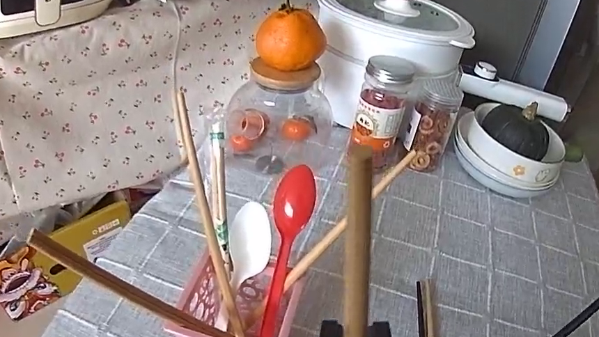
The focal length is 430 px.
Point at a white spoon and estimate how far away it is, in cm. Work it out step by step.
Position in the image: (251, 230)
Edges: (250, 201), (250, 278)
Apparent size = 278 - 201 = 77 px
True size ~ 5.4 cm
Depth = focal length * true size / apparent size = 430 * 5.4 / 77 = 30.2 cm
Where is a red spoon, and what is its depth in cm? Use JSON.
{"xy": [297, 193], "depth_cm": 26.2}
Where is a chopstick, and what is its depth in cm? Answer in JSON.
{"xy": [37, 239], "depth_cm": 16.3}
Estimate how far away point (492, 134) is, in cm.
55.1
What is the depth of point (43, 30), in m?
0.415
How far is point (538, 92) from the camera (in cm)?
63.9
